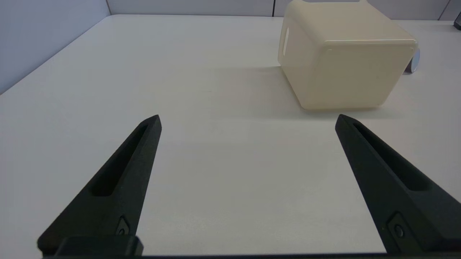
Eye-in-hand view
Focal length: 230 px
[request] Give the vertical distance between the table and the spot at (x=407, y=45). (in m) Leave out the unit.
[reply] 0.08
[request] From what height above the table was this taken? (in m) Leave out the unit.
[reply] 0.18
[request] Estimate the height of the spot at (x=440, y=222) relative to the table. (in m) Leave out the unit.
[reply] 0.12
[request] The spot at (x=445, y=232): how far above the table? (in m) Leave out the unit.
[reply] 0.11
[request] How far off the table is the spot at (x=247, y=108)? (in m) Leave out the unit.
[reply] 0.00
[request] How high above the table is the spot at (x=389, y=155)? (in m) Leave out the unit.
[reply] 0.11
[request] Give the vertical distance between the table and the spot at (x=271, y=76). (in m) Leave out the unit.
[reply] 0.00
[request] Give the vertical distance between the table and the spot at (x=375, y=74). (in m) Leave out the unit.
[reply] 0.05
